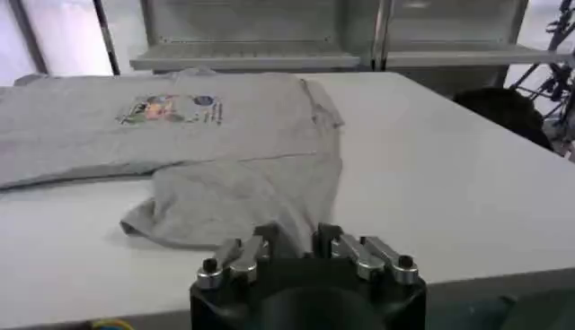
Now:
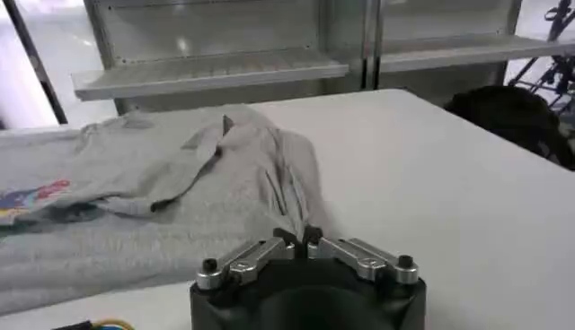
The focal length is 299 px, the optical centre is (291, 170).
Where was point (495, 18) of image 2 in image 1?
[499, 26]
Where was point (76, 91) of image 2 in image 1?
[131, 61]
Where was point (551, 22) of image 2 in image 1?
[551, 34]
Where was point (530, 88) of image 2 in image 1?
[530, 95]
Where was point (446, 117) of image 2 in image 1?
[419, 89]
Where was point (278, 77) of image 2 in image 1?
[298, 63]
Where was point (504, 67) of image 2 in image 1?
[505, 70]
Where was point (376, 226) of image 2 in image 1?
[354, 131]
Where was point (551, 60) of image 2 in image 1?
[551, 68]
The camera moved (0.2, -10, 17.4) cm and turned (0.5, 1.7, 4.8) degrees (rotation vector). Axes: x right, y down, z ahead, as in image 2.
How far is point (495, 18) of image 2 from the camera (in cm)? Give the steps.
In image 1: (499, 26)
Lens distortion: small
With the camera's turn undone = (499, 26) rotated by (-0.5, -1.7, -4.8) degrees = (473, 16)
Parallax in x = 473 − 495 = -22 px
Pixels from centre = 473 − 291 = 182 px
Depth = (focal length × move right − pixels from centre × move ahead) / parallax = (299 × 0.2 − 182 × 17.4) / (-22) = (59.8 − 3166.8) / (-22) = -3107 / (-22) = 141.2 cm
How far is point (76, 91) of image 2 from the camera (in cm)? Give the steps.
In image 1: (131, 61)
Lens distortion: small
With the camera's turn undone = (131, 61) rotated by (-0.5, -1.7, -4.8) degrees = (111, 76)
Parallax in x = 111 − 76 = 35 px
Pixels from centre = 111 − 291 = -180 px
Depth = (focal length × move right − pixels from centre × move ahead) / parallax = (299 × 0.2 − (-180) × 17.4) / 35 = (59.8 − (-3132)) / 35 = 3191.8 / 35 = 91.2 cm
